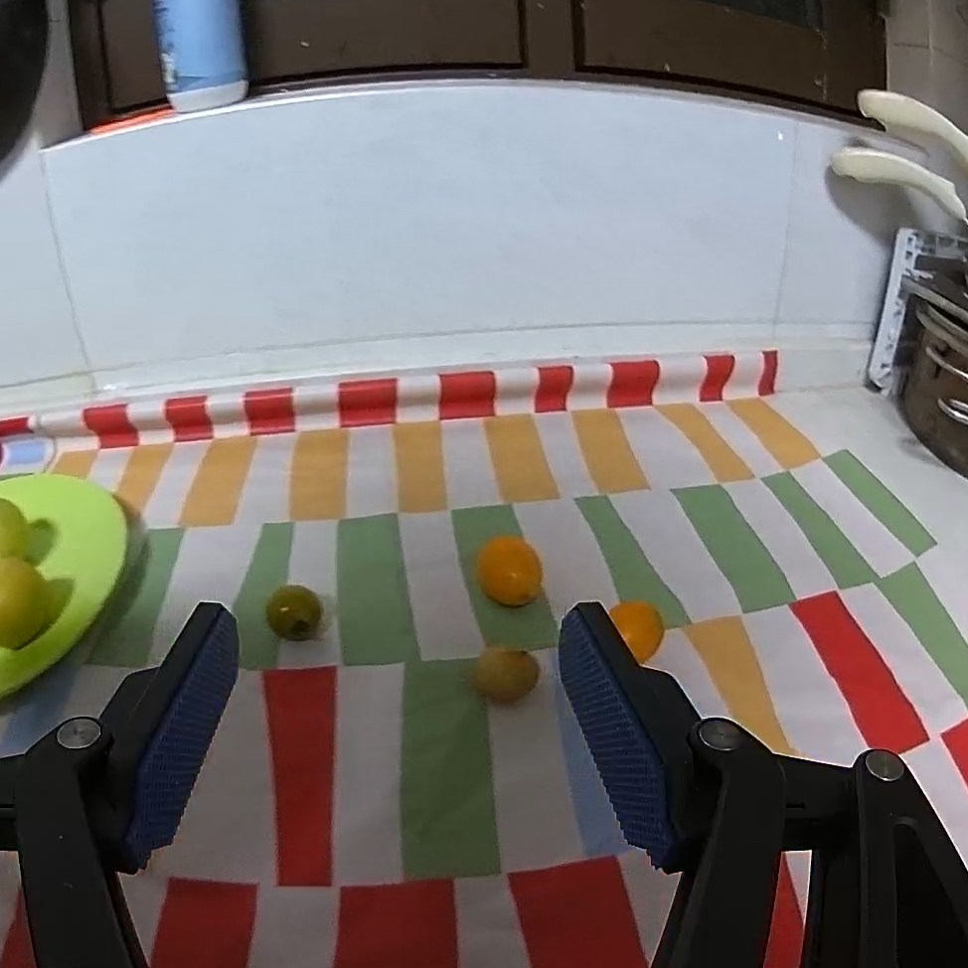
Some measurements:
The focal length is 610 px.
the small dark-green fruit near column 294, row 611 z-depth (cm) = 28.4
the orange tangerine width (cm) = 3.4
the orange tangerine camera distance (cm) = 29.5
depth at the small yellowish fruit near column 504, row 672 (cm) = 24.8
